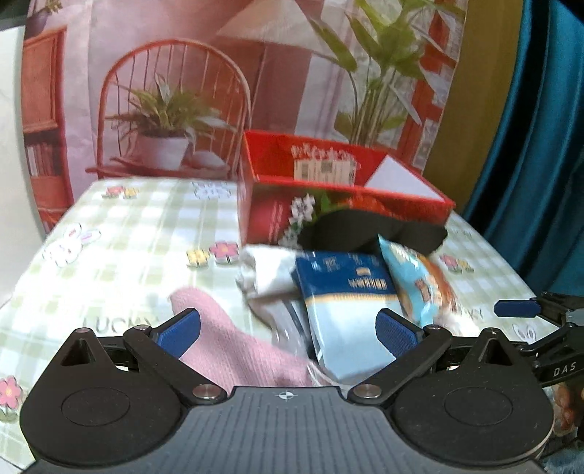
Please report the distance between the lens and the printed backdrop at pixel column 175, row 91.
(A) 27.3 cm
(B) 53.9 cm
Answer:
B
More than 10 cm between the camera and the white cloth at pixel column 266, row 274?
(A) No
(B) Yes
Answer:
B
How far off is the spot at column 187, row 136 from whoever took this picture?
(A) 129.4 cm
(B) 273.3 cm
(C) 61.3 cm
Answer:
C
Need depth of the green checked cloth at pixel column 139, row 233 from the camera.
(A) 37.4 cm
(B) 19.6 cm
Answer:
A
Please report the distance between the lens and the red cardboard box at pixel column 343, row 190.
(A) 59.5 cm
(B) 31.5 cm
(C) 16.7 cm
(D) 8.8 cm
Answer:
B
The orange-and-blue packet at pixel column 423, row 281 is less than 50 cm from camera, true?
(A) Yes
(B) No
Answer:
A
